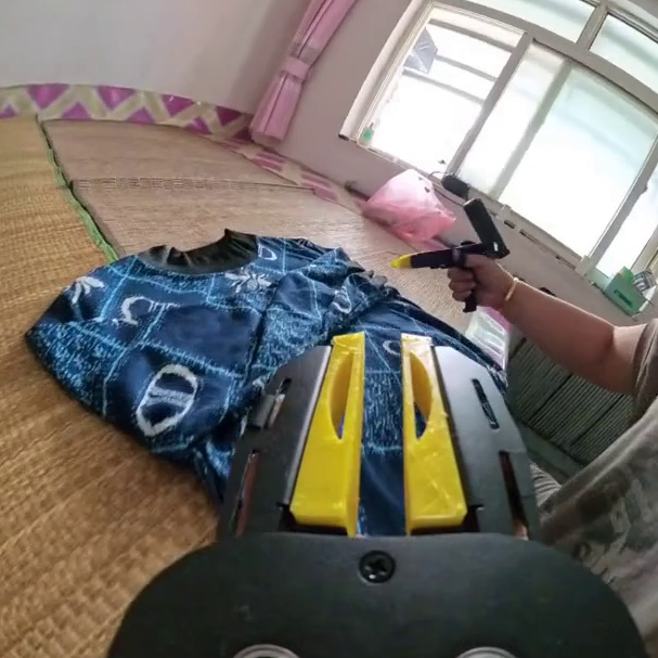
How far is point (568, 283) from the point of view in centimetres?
141.5

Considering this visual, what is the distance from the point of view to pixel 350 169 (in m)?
1.92

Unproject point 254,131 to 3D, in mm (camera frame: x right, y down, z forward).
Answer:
(-636, -1515, 2104)

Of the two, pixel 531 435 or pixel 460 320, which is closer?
pixel 460 320

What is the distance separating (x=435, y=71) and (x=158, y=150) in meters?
1.79

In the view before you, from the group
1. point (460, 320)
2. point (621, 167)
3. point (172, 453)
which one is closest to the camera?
point (172, 453)

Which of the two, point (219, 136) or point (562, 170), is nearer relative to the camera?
point (562, 170)

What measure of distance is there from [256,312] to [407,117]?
6.690 ft

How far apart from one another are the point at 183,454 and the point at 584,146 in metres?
2.26

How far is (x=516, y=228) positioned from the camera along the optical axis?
1.55 m

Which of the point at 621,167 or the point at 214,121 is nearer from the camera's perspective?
the point at 621,167

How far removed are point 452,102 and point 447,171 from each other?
507mm

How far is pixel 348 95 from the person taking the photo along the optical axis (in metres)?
1.76

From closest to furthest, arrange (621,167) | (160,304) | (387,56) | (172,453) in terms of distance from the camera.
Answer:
1. (172,453)
2. (160,304)
3. (621,167)
4. (387,56)

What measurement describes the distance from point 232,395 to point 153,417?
0.254 feet

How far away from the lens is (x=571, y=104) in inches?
46.12

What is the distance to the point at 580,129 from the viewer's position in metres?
1.20

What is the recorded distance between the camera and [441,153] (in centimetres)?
172.5

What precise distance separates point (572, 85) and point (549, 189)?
74.5 centimetres

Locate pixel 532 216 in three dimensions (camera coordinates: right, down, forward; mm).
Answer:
(1230, -716, 1543)

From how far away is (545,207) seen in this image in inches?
58.33

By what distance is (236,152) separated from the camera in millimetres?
1573

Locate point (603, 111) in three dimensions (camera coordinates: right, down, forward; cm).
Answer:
(157.4, -136.6, 106.5)
